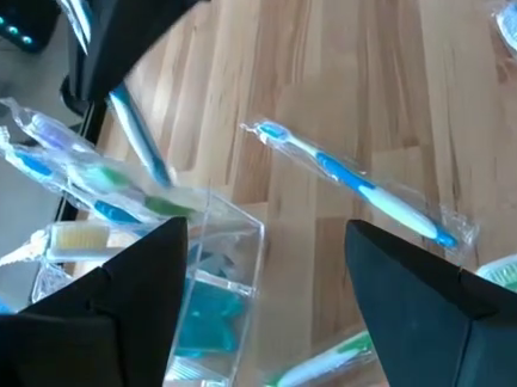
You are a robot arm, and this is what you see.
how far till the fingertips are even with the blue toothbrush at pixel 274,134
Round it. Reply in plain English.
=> The approach depth from the fingertips to the blue toothbrush at pixel 274,134 is about 0.25 m.
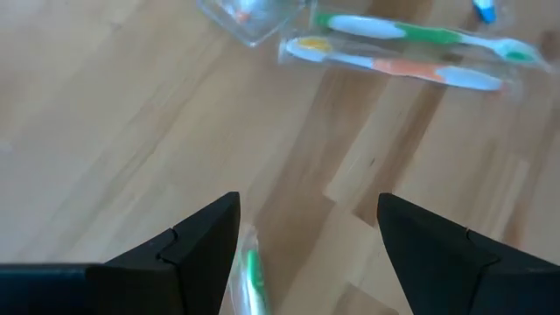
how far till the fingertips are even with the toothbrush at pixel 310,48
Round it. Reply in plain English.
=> The approach depth from the fingertips to the toothbrush at pixel 310,48 is about 0.13 m.
